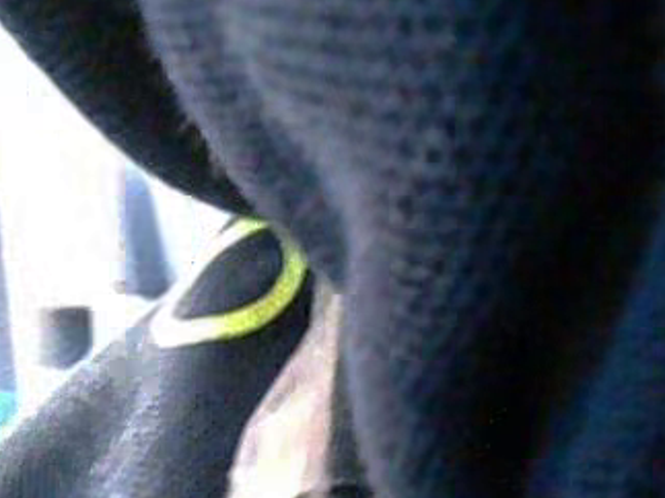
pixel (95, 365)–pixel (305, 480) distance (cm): 4
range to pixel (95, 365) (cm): 10
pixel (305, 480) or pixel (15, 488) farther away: pixel (15, 488)
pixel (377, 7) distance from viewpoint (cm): 6
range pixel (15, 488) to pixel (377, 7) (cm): 7
